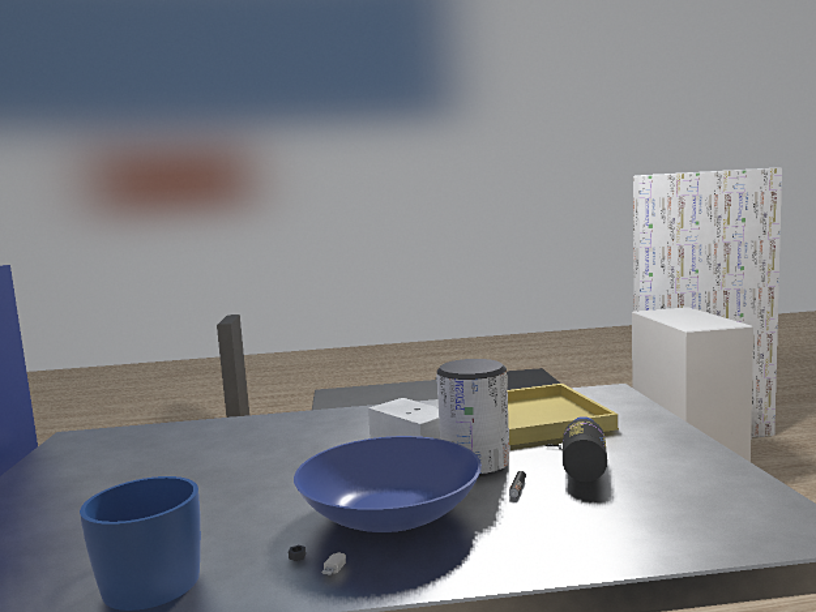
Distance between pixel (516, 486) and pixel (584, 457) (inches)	3 inches
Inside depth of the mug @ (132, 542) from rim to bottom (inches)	3 inches
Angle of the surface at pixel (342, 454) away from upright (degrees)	30 deg
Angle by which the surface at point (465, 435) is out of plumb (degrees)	0 deg
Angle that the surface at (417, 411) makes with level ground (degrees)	0 deg
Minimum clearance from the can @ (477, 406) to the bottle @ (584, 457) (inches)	2 inches
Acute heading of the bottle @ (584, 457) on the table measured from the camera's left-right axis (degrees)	76 deg
